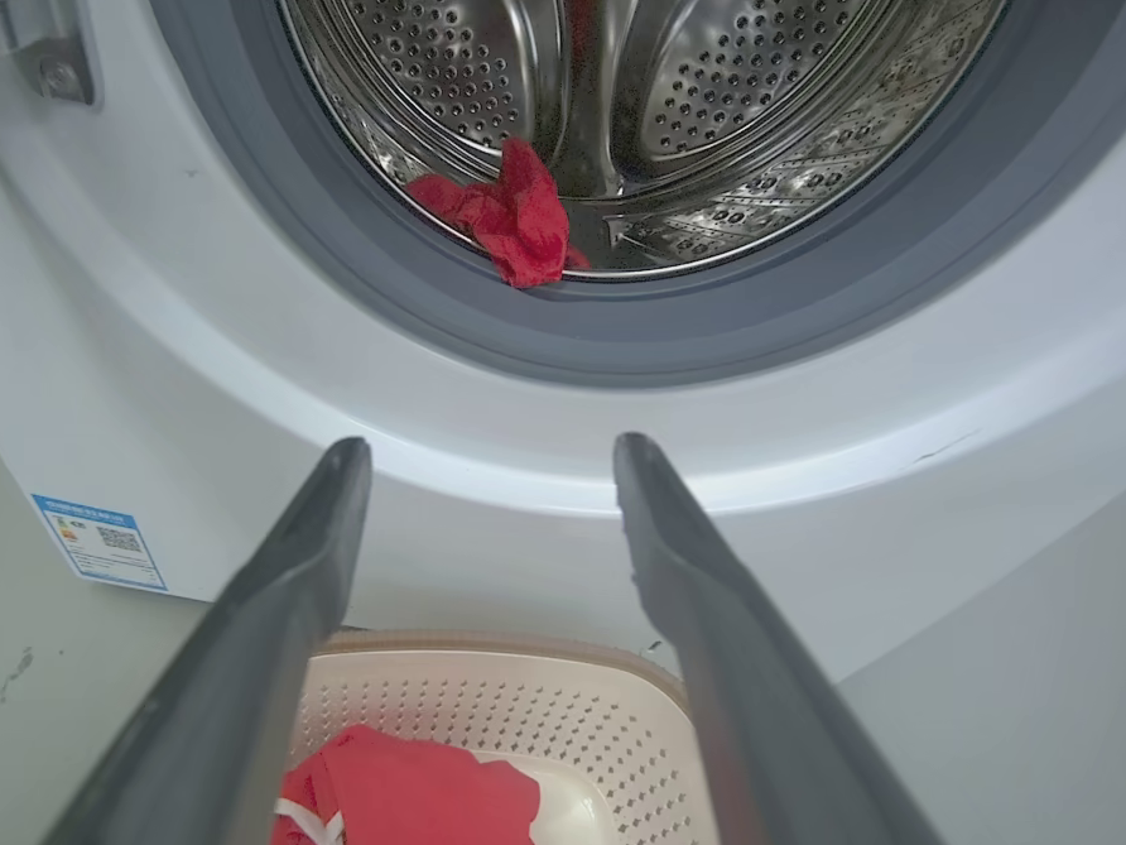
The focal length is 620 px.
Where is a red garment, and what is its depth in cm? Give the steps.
Position in the image: (438, 809)
Endpoints: (301, 807), (538, 807)
Size in the image = 538 − 301 = 237 px
Real size ≈ 15.0 cm
Depth = focal length × real size / size in the image = 620 × 15.0 / 237 = 39.2 cm
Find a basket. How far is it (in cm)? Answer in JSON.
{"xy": [562, 707], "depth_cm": 42.5}
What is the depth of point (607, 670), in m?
0.40
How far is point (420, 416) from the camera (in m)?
0.34
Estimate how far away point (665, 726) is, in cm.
39.1
